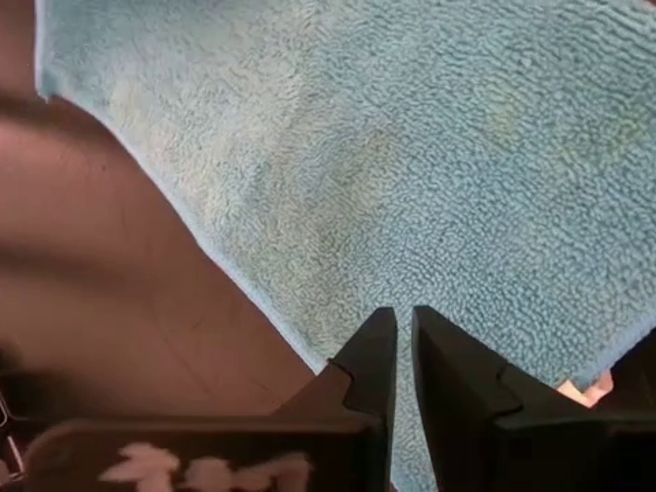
Relative to the camera, is the spot at (x=64, y=127) farther off than the spot at (x=0, y=193)?
=> no
Relative to the camera, is the spot at (x=100, y=283) farther off than the spot at (x=283, y=219)?
=> yes
Relative to the camera, is the spot at (x=55, y=126) farther off than the spot at (x=584, y=267)?
=> yes
How far away from the viewer does the spot at (x=603, y=134) sit? I need it in cm. Round it.
=> about 11cm
Based on this photo, what's the distance between the spot at (x=0, y=193) and the spot at (x=283, y=219)? I need it in cm. Round it.
=> about 26cm
Compute the norm of the vector from the spot at (x=64, y=127) to the spot at (x=603, y=134). I need it in cm. Round it.
=> about 29cm
